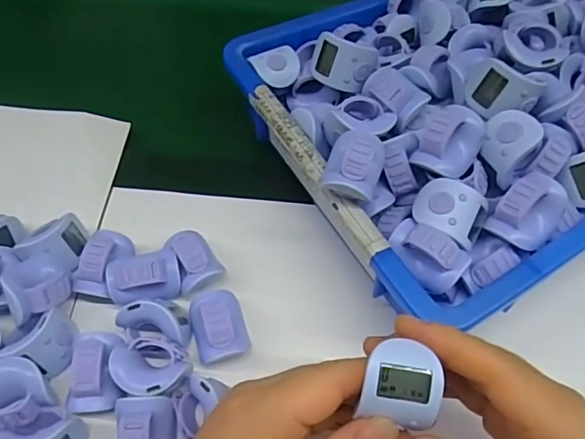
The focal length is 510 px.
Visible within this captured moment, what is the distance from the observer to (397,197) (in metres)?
0.30

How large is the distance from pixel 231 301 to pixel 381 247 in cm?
10.1

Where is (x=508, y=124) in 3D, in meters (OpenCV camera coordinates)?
(0.119, -0.052, 0.280)

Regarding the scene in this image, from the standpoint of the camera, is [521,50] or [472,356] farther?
[521,50]

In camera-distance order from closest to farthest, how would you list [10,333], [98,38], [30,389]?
[30,389] → [10,333] → [98,38]

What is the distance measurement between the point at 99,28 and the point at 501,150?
1391 millimetres

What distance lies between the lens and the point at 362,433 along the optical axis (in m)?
0.20

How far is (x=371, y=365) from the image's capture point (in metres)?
0.20

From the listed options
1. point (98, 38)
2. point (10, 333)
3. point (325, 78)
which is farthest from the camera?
point (98, 38)

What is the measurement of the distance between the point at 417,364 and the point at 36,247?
9.04 inches

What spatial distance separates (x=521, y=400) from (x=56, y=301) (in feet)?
0.79

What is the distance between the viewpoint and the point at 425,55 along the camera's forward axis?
0.33 metres

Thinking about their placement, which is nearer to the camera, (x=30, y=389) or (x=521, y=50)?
(x=30, y=389)

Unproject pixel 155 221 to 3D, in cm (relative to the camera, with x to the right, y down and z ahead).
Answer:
(-23.0, 0.3, 85.6)

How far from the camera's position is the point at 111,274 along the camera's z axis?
297 millimetres

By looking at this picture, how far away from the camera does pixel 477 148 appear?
29.0cm

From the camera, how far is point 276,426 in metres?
0.19

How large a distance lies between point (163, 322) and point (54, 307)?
6.3 centimetres

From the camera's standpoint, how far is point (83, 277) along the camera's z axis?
0.983ft

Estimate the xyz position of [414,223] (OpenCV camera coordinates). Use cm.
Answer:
(6.7, 0.2, 27.9)

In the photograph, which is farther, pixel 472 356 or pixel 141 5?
pixel 141 5

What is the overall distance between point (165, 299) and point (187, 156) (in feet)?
4.66

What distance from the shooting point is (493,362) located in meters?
0.20
